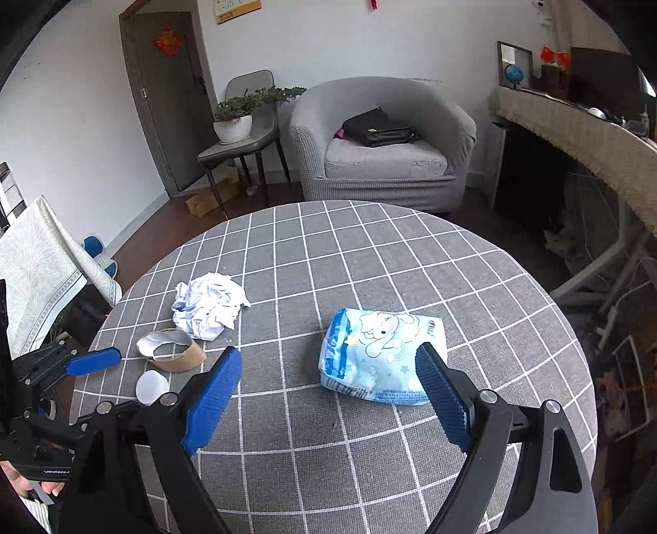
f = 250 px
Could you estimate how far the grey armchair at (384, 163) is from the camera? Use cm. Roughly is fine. around 85 cm
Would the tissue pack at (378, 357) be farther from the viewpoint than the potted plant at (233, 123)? no
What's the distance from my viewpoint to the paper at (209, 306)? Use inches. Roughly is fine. around 7 in
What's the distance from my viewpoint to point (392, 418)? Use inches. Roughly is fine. around 5 in
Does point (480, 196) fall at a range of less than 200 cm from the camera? yes
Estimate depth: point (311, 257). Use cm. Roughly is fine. around 24 cm
